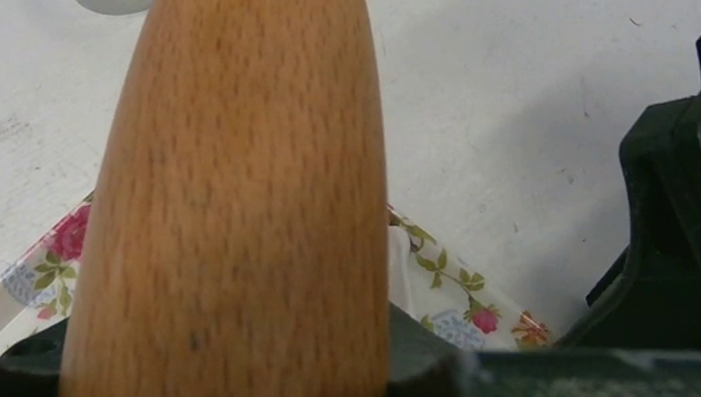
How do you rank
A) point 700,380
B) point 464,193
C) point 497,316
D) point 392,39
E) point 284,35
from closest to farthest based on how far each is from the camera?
point 700,380 < point 284,35 < point 497,316 < point 464,193 < point 392,39

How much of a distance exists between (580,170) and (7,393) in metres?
0.265

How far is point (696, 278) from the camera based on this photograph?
0.510 ft

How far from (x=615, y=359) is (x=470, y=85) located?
25.9 centimetres

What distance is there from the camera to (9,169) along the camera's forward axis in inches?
9.44

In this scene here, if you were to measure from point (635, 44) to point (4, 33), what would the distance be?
0.317 m

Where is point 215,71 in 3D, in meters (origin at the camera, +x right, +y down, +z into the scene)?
(-0.016, -0.016, 0.068)

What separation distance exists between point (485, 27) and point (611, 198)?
0.336ft

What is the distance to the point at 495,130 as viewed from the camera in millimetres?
275

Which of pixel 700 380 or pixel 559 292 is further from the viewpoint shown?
pixel 559 292

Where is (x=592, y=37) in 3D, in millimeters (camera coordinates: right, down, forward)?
(121, -81, 302)

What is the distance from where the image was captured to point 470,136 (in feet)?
0.893

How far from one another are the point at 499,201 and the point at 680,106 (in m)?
0.124

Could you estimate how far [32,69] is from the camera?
0.851 ft

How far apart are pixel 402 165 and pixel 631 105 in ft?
0.382

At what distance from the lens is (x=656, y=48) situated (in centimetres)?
30.3

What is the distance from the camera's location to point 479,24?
29.8cm

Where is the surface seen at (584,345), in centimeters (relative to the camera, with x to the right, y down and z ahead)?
(7.2, 4.6, 19.1)

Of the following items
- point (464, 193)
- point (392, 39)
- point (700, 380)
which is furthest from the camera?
point (392, 39)

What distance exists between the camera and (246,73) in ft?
0.225

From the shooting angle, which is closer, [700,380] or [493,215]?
[700,380]

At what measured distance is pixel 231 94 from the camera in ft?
0.218
